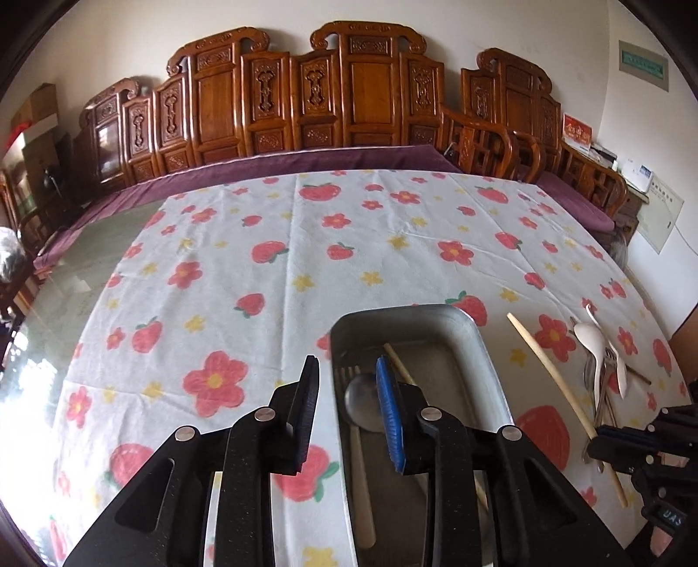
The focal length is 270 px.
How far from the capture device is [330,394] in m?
0.22

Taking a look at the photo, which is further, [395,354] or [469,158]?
[469,158]

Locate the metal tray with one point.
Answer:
(489,353)

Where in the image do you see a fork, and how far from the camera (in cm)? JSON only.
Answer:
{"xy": [349, 375], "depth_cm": 21.1}

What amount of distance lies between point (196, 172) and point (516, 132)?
127.8 centimetres

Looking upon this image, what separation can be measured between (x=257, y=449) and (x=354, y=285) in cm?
25.8

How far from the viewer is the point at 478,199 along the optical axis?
0.49 m

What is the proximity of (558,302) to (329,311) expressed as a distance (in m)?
0.32

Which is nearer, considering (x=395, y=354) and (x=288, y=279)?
(x=395, y=354)

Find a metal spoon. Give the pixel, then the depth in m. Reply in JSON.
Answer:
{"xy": [364, 404], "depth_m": 0.195}

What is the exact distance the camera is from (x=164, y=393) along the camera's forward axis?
0.691 feet

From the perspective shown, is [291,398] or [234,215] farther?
[234,215]

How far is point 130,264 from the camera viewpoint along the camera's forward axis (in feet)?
1.15

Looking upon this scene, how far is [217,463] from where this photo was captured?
6.5 centimetres

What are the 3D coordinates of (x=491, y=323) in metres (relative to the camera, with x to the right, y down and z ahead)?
(0.163, 0.031, 0.273)

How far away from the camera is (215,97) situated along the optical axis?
33.55 inches

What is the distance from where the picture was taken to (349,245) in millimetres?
365

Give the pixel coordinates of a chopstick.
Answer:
[395,356]

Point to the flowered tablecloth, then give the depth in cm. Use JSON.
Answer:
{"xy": [244, 271], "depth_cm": 33.1}

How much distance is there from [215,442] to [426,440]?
67mm

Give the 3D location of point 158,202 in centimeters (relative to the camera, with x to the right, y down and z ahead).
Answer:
(-47.0, -23.3, 51.2)

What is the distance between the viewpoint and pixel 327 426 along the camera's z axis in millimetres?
202
